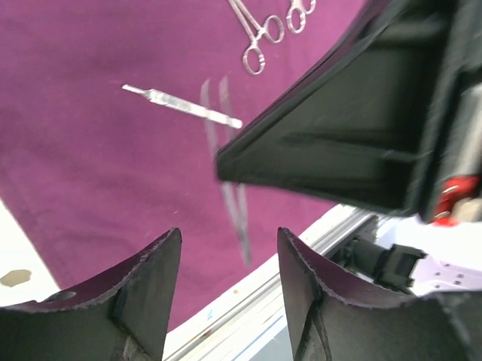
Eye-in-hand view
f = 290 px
Operator: What's the approach distance from the fingertips to the thin silver instrument at x=160, y=98? Tell me briefly.
Robot: 0.135 m from the fingertips.
Operator: What's the horizontal offset of the scissors at x=243, y=14 from the tool tip in this view? Tell me briefly.
Robot: Roughly 0.008 m to the right for the scissors at x=243, y=14.
Operator: Fingertips to the purple cloth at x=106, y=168: how far? Tell me briefly.
Robot: About 0.134 m from the purple cloth.
Operator: To center the gripper on the thin silver instrument at x=160, y=98, go left or right? Tell me briefly.
Robot: Confirmed: left.
Operator: The scissors at x=243, y=14 — how far ahead of the fingertips along the approach axis? Answer in a sentence.
Robot: That'd be 0.223 m.
